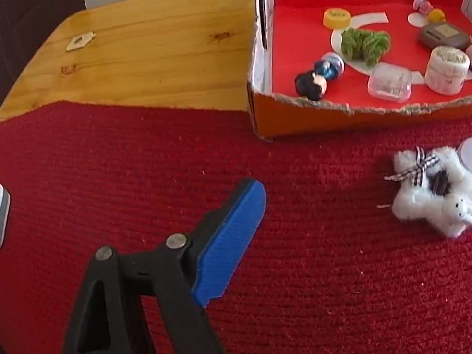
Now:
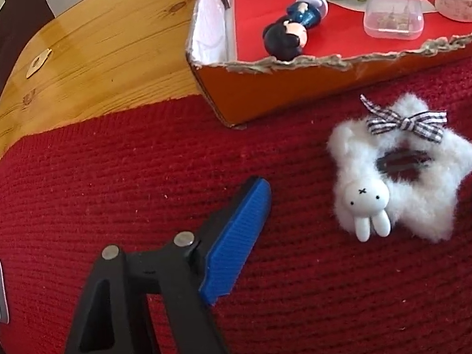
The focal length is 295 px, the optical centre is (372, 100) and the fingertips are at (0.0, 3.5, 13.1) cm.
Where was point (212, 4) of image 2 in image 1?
[260, 46]
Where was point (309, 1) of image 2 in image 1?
[332, 61]
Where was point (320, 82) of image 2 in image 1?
[331, 120]
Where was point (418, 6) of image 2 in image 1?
[410, 78]
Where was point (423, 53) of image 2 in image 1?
[401, 113]
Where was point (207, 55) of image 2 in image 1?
[258, 86]
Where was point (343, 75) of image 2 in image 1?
[347, 118]
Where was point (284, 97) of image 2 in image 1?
[305, 126]
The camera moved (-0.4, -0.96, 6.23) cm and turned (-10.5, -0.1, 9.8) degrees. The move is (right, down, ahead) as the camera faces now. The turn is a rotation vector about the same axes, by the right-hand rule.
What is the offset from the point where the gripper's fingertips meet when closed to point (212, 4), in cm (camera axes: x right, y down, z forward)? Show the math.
Same point in image 1: (260, 46)
Lens distortion: too large to triangulate
Depth by eye ≈ 14.6 cm
Right of the camera ≈ -9.3 cm
Down from the camera ≈ -5.5 cm
From the fingertips = (right, down, depth) − fingertips = (-9.3, -5.5, 14.6) − (0.0, 3.5, 13.1) = (-9.3, -9.0, 1.5) cm
Between the fingers? no
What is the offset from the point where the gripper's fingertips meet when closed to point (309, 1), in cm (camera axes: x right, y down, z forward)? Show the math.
Same point in image 1: (332, 61)
Lens distortion: too large to triangulate
Depth by eye ≈ 16.7 cm
Right of the camera ≈ -3.8 cm
Down from the camera ≈ -5.9 cm
From the fingertips = (right, down, depth) − fingertips = (-3.8, -5.9, 16.7) − (0.0, 3.5, 13.1) = (-3.8, -9.4, 3.6) cm
Between the fingers? no
